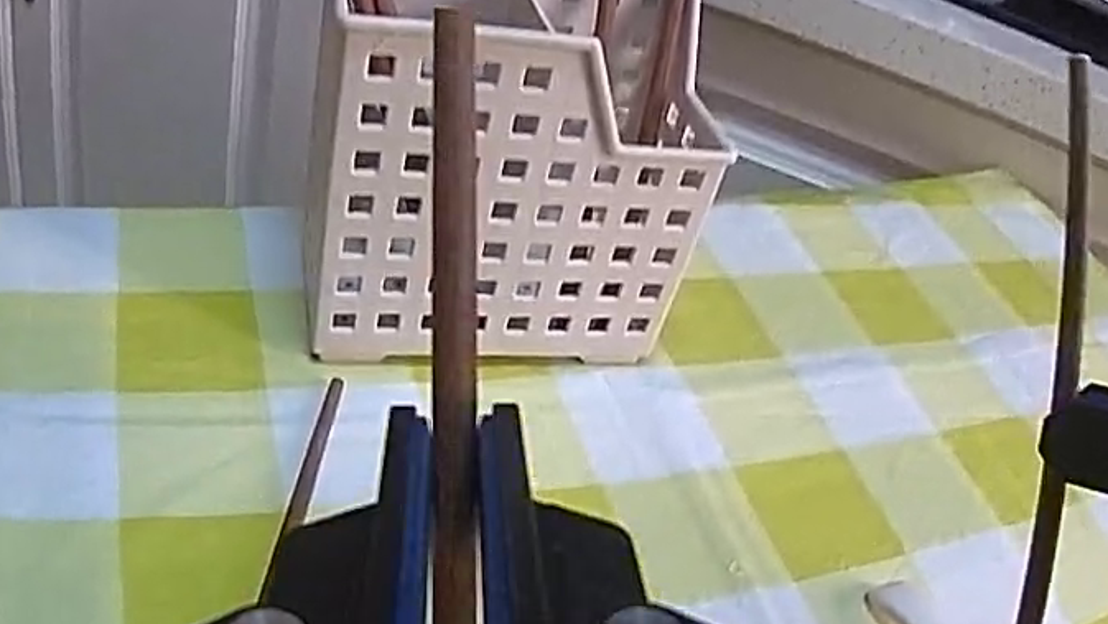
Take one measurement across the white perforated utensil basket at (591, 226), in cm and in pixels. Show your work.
Real size: about 14.6 cm
Edge pixels: (315, 140), (721, 178)
Size in the image = sqrt((721 - 315)^2 + (178 - 140)^2) = 408 px
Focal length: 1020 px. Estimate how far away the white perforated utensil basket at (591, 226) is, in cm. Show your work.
Distance = focal length * real size / size in the image = 1020 * 14.6 / 408 = 36.5 cm
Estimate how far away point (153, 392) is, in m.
0.358
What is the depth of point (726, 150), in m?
0.359
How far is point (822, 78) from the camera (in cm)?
64.8
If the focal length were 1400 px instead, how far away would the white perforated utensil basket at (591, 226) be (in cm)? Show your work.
Distance = focal length * real size / size in the image = 1400 * 14.6 / 408 = 50.1 cm
